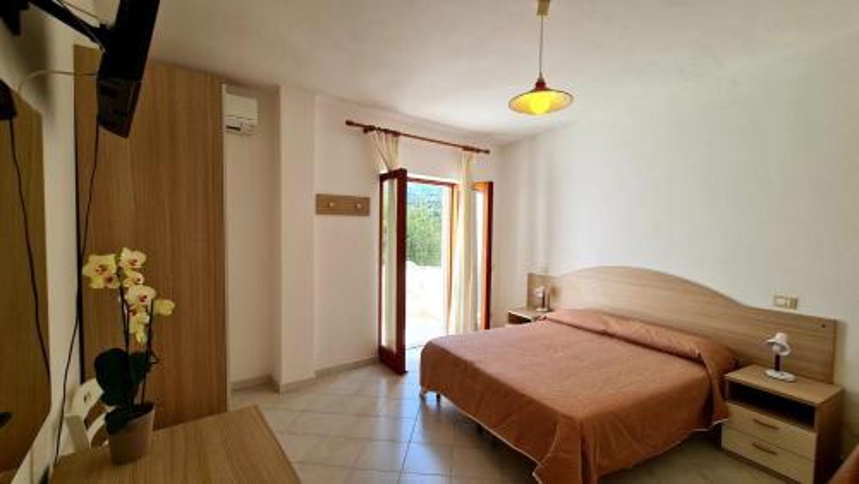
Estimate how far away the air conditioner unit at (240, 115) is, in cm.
293.6
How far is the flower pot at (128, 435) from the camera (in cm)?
104.9
